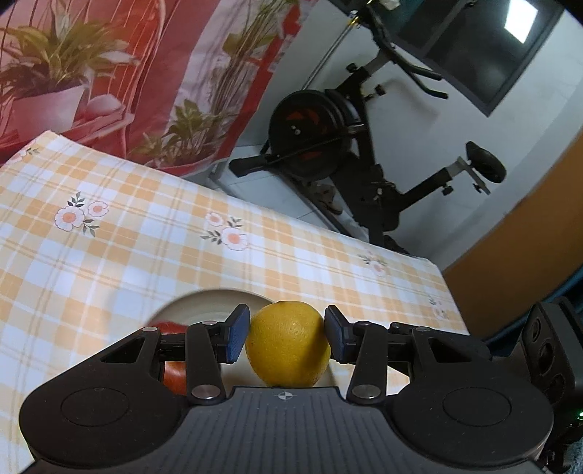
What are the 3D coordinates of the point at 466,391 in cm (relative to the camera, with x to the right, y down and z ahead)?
(4.6, 3.7, 5.1)

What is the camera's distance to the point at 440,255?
4.401ft

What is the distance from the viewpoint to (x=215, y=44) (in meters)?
0.496

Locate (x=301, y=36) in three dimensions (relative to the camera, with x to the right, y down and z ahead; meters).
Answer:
(0.079, -1.054, 1.067)

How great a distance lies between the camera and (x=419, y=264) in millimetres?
584

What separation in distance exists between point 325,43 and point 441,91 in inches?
26.59

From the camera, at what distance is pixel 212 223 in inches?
13.71

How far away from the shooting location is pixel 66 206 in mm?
242

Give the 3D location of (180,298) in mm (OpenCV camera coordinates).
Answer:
(-94, 46, 230)

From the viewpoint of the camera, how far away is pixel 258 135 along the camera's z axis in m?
1.478

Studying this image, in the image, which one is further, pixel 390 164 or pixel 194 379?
pixel 390 164

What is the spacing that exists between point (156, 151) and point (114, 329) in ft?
1.878

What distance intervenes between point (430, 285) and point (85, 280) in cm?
60.9

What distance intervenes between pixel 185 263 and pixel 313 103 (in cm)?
116.1

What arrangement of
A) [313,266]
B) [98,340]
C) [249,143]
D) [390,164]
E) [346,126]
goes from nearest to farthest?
[98,340]
[313,266]
[346,126]
[390,164]
[249,143]

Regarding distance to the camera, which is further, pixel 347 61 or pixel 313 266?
pixel 347 61

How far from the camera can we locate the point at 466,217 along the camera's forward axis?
1.191 meters

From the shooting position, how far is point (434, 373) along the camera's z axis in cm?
6.1

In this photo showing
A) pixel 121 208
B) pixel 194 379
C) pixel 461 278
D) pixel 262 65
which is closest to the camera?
pixel 194 379

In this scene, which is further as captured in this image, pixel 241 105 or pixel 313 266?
pixel 241 105

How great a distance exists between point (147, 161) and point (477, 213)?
1446 mm

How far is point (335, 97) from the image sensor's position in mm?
1108

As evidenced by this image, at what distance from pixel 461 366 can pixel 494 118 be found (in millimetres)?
1450
